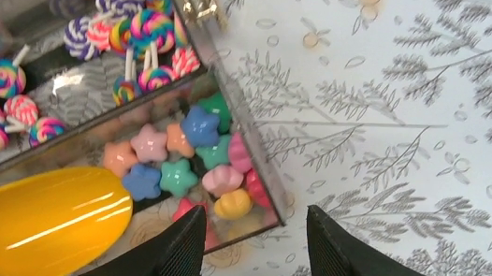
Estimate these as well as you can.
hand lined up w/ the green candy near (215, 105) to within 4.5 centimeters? Yes
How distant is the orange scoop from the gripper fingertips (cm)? Approx. 14.6 centimeters
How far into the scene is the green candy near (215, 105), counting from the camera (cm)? Approx. 21.3 centimeters
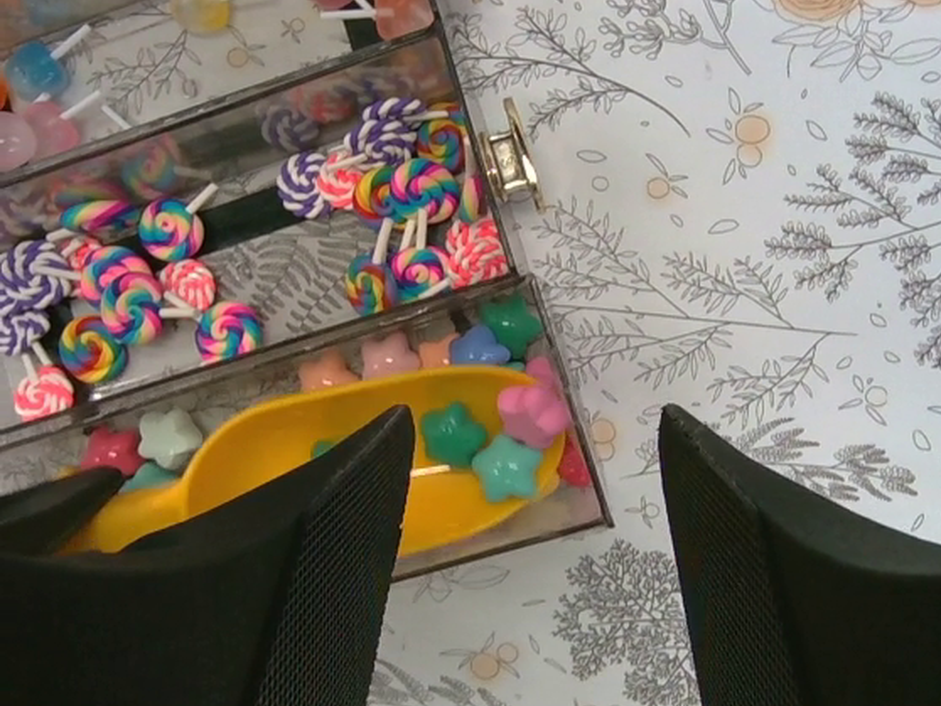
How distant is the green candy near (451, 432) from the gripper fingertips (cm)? Approx. 8.2 centimeters
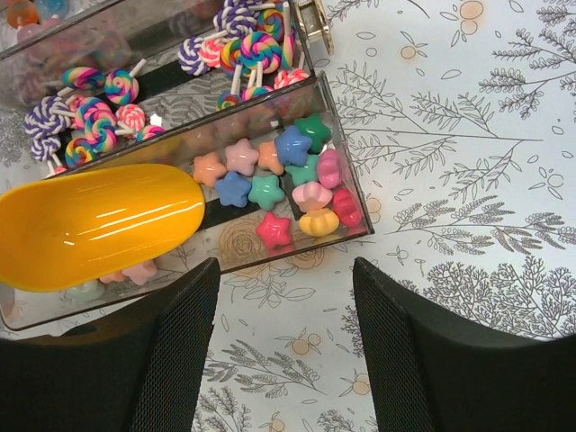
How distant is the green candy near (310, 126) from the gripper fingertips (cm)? Approx. 10.1 centimeters
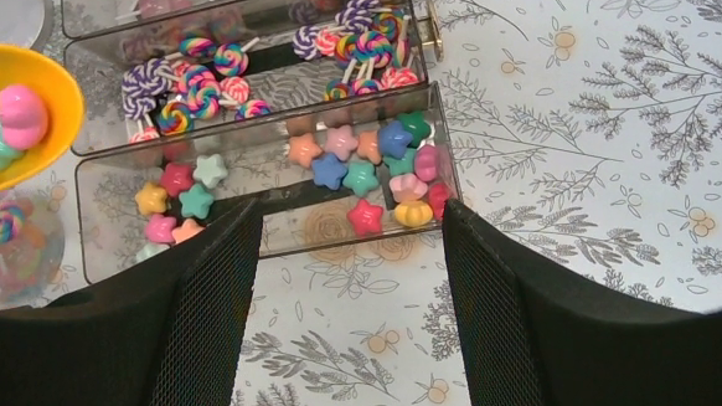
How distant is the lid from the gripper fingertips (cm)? Approx. 40.5 centimeters
